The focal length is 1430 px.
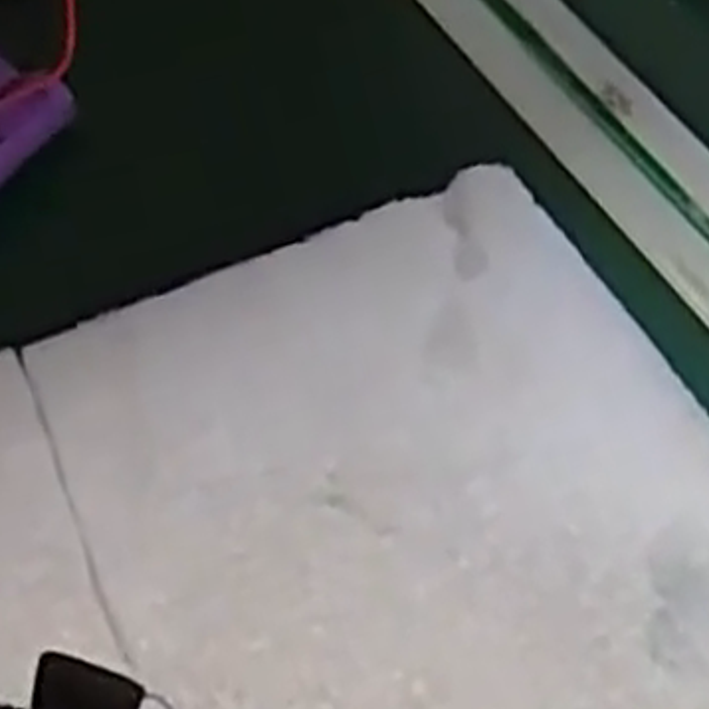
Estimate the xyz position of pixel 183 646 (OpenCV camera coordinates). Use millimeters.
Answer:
(-36, 62, 312)

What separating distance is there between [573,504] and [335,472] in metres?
0.056

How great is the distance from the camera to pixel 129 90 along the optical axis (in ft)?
1.486

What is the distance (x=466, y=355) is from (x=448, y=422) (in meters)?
0.023

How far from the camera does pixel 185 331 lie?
370 millimetres

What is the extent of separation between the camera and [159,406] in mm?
352

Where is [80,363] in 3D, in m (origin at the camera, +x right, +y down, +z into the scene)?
(-0.068, 0.002, 0.364)

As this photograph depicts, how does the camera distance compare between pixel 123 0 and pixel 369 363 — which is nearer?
pixel 369 363

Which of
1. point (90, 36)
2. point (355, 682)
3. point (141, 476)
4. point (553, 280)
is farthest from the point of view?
point (90, 36)

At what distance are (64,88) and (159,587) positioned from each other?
17.3cm

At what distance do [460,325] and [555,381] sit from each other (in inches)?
1.16

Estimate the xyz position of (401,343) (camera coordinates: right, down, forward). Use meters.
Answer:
(0.012, -0.003, 0.363)

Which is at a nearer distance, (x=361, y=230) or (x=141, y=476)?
(x=141, y=476)

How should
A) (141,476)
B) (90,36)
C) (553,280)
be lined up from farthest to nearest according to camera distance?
(90,36)
(553,280)
(141,476)

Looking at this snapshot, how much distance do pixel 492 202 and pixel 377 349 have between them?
5.9cm

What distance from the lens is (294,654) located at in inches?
12.20

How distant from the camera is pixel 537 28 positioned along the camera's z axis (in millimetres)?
459

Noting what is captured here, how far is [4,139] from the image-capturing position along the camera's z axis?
0.407 meters

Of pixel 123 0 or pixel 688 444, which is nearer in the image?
pixel 688 444

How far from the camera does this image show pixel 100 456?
1.126 feet

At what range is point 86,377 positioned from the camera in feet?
1.181

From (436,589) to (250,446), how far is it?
0.058 meters

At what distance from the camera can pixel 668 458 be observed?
13.25 inches
